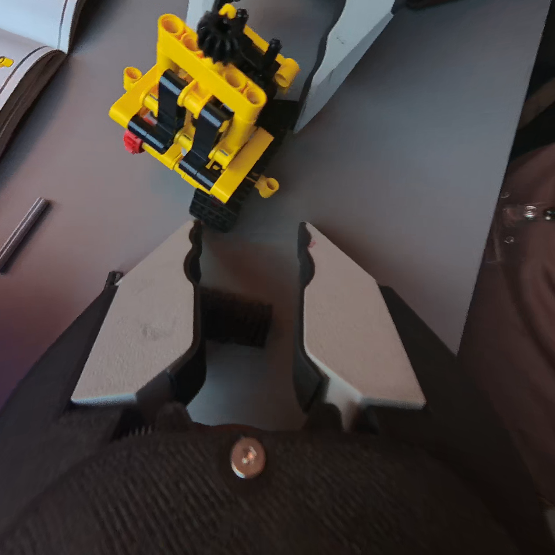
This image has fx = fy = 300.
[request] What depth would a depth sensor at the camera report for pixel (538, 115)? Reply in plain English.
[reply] 409 mm from the camera.
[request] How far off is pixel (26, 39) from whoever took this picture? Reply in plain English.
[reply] It's roughly 141 mm from the lens.
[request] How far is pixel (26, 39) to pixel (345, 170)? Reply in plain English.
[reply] approx 194 mm
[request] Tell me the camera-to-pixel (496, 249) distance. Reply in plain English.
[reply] Roughly 245 mm.
